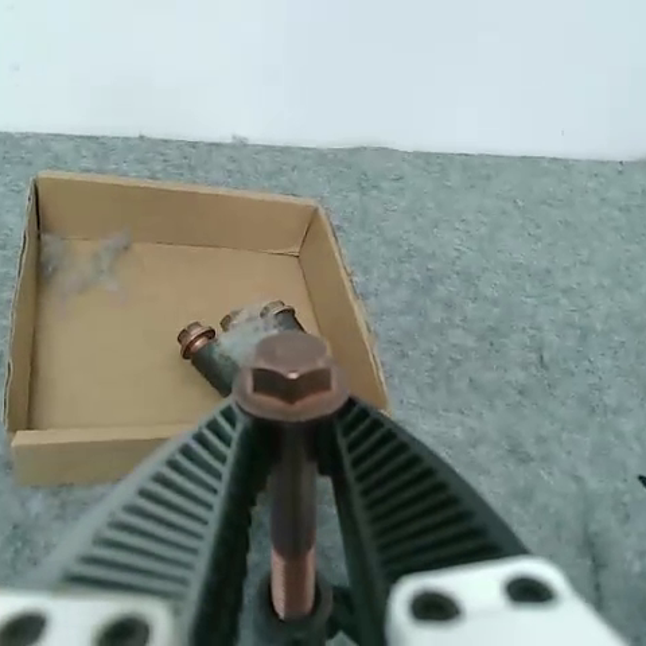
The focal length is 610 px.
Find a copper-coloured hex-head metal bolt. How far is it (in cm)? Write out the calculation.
Position in the image: (194, 335)
Edge pixels: (180, 347), (208, 325)
Span in the image = √((208 − 180)² + (347 − 325)²) = 36 px
Actual span ≈ 2.0 cm
Depth = focal length × actual span / span in the image = 610 × 2.0 / 36 = 33.9 cm
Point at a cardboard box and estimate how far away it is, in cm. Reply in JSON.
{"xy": [101, 386], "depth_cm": 34.6}
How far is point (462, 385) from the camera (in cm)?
42.0
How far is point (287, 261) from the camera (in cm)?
44.9
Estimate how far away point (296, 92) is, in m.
0.525
